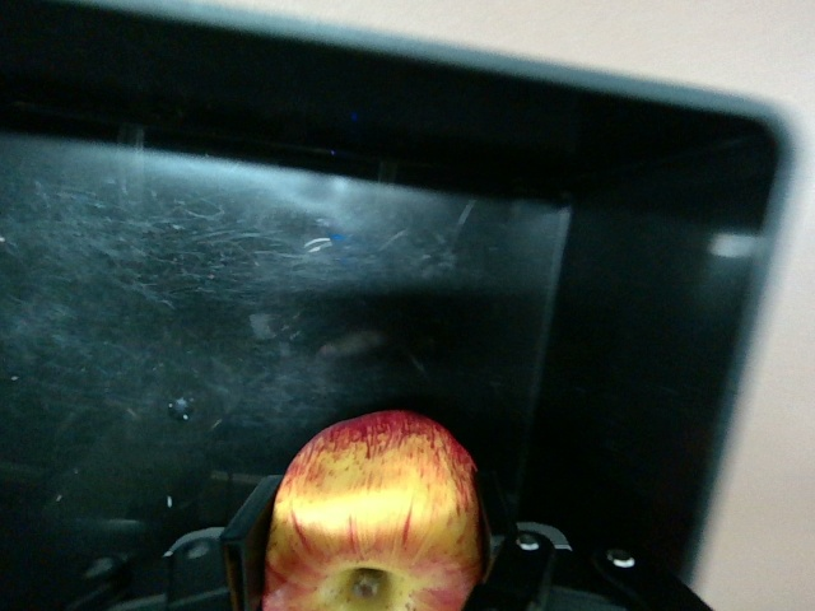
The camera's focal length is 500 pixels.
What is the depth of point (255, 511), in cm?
13.4
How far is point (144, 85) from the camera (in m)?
0.136
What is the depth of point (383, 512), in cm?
12.6
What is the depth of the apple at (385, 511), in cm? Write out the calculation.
Real span ≈ 5.7 cm
Edges: (273, 511), (483, 511)
Span in the image = 483 − 273 = 210 px
Depth = focal length × real span / span in the image = 500 × 5.7 / 210 = 13.6 cm
